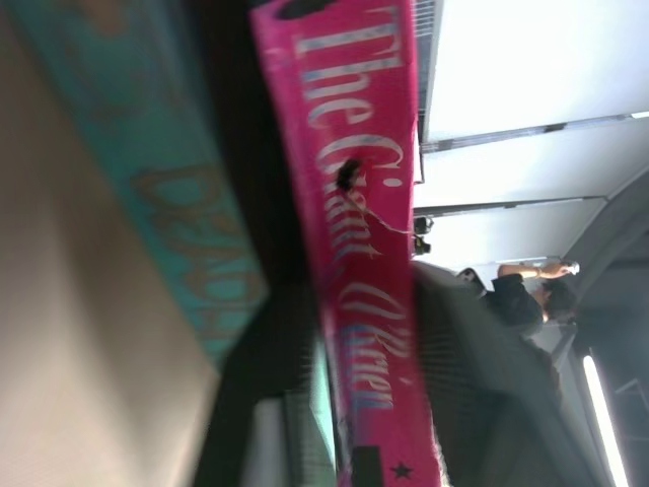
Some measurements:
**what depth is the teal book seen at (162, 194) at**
About 4.3 inches.

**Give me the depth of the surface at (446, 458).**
It's roughly 3.0 inches from the lens.

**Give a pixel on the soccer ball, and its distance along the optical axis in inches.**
I can't see the soccer ball here.

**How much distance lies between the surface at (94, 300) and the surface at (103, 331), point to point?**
Estimated: 0.4 inches.

